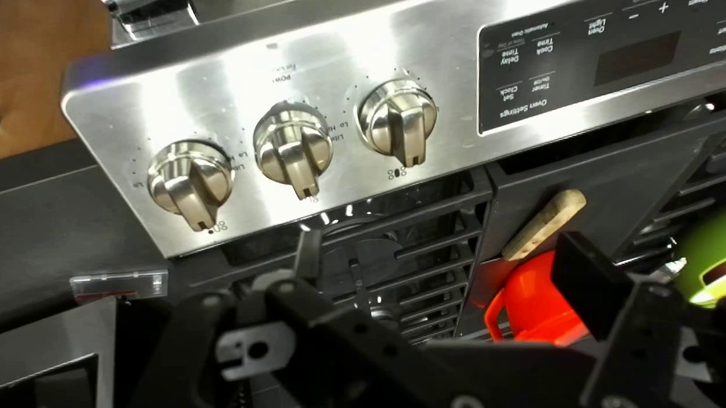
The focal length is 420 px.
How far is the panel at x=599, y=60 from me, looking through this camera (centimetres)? Roughly 31.1 centimetres from the viewpoint.
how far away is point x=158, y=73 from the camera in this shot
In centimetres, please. It's 23.7 centimetres away.
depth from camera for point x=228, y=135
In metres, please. Estimated at 0.273 metres.
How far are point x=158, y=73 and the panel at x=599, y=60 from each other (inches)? Roughly 11.7 inches in a straight line.
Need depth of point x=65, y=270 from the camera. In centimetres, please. I'd say 42.1 centimetres.
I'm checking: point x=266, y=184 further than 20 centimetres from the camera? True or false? true
